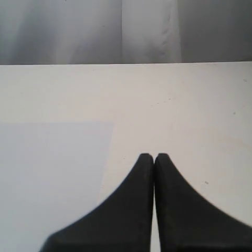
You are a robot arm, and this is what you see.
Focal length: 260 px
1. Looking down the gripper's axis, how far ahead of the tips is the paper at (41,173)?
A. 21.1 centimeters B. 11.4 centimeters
A. 21.1 centimeters
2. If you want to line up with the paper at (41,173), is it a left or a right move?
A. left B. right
A. left
